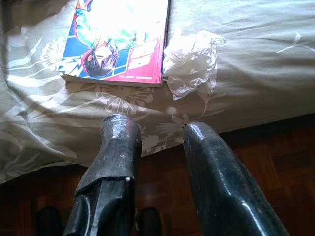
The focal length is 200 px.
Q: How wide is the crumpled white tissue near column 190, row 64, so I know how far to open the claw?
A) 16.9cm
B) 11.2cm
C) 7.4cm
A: C
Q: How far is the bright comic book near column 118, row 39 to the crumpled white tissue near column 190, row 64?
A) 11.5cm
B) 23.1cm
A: A
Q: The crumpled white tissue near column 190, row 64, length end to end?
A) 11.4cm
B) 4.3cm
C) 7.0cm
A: A
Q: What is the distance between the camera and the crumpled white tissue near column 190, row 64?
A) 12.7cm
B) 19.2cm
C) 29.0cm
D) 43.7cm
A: C
